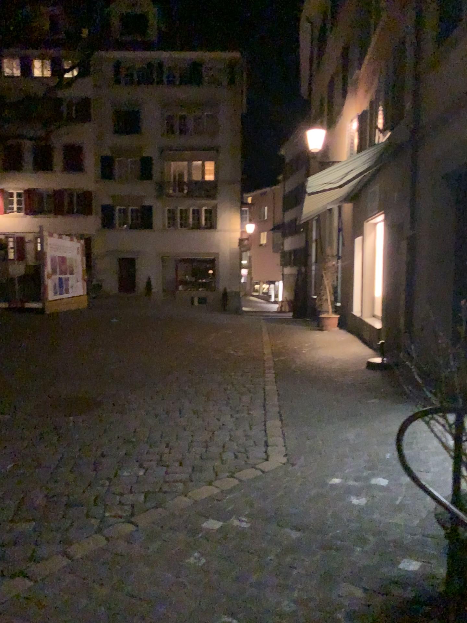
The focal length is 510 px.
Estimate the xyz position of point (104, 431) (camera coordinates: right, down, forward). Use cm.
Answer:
(-110, 109, 443)

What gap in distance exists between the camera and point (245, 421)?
4.72m

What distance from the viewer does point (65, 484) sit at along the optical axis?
3439mm

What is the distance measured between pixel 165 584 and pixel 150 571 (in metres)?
0.12

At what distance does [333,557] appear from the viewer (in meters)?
2.52

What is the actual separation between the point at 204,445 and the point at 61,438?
3.98 feet

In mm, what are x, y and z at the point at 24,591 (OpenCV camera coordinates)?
(-946, 1302, 2336)

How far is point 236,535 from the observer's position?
2748 mm

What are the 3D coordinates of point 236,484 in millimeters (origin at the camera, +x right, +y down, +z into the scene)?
(22, 1184, 3389)

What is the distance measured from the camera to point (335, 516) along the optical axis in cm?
291

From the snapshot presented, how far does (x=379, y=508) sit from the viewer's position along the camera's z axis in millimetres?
2971

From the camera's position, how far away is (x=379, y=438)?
4.13 meters

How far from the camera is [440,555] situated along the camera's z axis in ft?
8.12

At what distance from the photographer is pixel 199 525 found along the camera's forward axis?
2.86 meters
